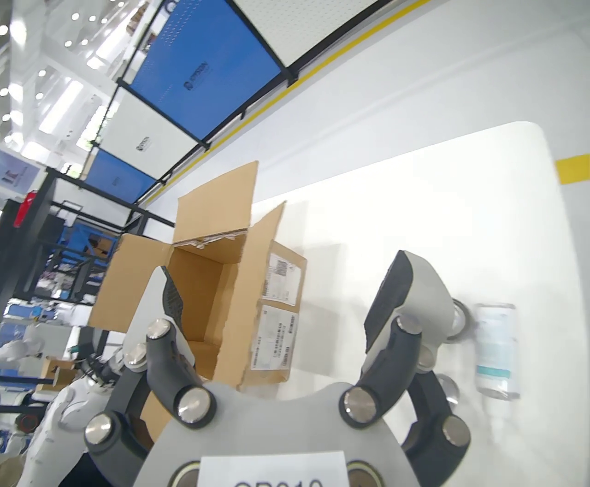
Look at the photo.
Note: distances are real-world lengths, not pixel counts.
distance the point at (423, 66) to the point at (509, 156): 134.4cm
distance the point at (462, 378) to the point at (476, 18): 181.8cm
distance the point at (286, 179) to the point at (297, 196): 115.3cm
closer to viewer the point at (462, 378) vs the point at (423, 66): the point at (462, 378)
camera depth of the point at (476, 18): 104.2cm
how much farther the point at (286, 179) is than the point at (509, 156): 136.9cm
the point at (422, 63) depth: 118.9cm
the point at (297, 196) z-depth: 55.3cm
